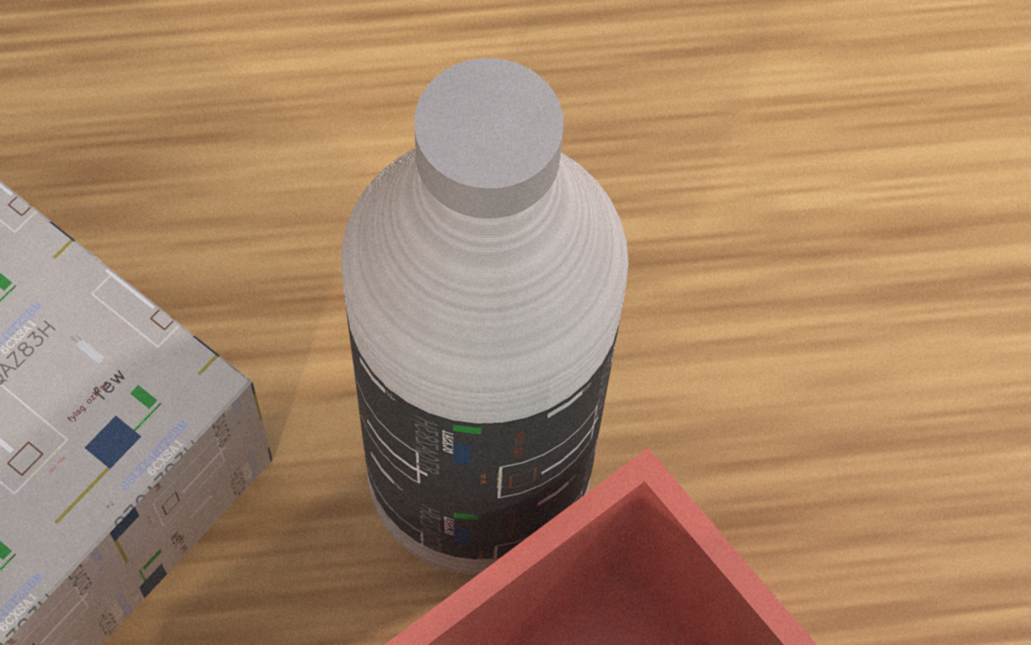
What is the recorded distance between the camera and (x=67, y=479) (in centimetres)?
50.4

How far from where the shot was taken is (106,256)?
59.9 centimetres

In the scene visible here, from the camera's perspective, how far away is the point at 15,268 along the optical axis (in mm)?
528

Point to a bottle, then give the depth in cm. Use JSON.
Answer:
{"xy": [482, 318], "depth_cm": 41.8}

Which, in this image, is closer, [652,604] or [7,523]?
[7,523]

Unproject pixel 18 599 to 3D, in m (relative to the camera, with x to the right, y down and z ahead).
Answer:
(-0.126, 0.070, 0.490)

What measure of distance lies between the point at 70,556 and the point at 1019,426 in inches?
11.09

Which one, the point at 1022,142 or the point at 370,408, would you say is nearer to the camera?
the point at 370,408

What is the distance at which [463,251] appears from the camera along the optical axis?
16.05 inches

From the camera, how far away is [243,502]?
568 mm

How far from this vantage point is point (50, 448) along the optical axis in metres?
0.507

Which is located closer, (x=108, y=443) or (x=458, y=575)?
(x=108, y=443)

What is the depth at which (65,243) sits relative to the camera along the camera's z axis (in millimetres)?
531

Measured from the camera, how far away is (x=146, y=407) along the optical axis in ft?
1.681

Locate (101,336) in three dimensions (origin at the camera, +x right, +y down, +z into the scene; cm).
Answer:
(-11.1, 0.4, 52.0)

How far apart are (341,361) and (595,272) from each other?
174mm

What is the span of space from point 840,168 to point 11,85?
26.7 cm
